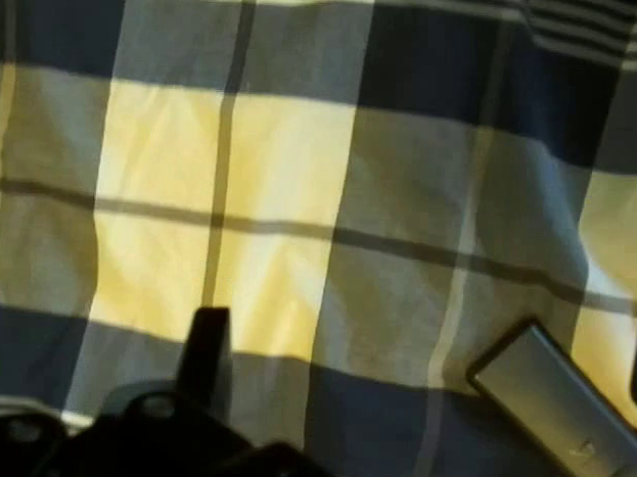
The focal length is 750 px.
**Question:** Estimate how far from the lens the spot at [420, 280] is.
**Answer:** 44.2 cm

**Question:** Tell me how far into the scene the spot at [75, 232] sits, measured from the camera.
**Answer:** 47.4 cm

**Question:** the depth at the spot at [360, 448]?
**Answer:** 43.7 cm

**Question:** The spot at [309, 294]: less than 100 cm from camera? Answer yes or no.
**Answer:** Yes

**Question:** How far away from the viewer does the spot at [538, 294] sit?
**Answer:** 43.8 cm

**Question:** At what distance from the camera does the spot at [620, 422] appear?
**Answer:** 42.8 cm

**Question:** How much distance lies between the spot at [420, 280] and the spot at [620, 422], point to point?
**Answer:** 13.6 cm

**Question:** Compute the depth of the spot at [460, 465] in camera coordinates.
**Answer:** 43.6 cm

